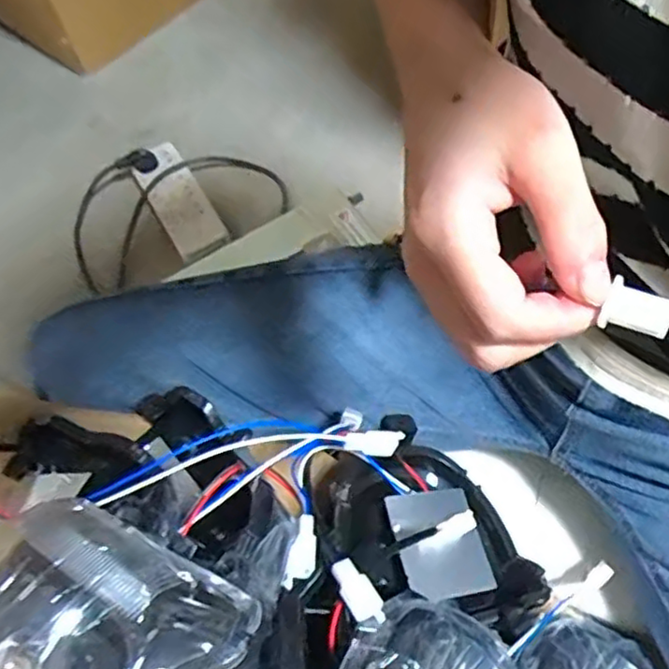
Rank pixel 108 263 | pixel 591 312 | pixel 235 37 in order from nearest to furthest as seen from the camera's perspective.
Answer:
pixel 591 312 → pixel 108 263 → pixel 235 37

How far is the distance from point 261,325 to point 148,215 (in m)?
0.663

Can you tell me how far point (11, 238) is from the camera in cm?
122.9

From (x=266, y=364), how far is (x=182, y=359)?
55 millimetres

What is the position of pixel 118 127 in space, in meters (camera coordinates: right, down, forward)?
(-0.388, -0.370, 1.325)

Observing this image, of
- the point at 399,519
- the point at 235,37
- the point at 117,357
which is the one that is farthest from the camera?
the point at 235,37

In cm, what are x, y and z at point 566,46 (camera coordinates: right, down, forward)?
(8.2, -10.0, 24.1)

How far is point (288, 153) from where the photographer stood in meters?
1.129

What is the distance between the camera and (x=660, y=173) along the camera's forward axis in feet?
0.795

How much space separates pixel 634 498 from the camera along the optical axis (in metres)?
0.405

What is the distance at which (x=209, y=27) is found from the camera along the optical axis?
134.2 cm

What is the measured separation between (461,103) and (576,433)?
26.8 centimetres

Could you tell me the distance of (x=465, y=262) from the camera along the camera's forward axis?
0.201 metres

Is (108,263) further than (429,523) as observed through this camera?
Yes

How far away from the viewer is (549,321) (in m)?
0.203

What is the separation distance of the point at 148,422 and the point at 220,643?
251mm

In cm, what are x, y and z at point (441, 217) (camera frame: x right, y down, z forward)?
(3.2, -3.4, 20.0)

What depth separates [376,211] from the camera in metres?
1.095

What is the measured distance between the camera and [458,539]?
429mm

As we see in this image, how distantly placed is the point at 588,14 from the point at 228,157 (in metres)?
0.934

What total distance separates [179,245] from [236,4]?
0.597 m

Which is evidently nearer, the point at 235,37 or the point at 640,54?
the point at 640,54

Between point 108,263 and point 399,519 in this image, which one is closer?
point 399,519
